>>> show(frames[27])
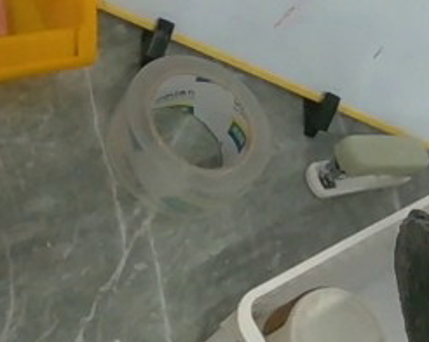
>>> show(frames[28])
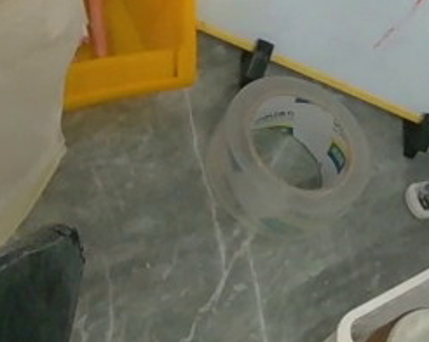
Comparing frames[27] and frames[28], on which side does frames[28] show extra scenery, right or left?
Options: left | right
left
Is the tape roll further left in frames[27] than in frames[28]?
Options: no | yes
yes
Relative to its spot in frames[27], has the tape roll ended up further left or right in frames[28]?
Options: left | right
right
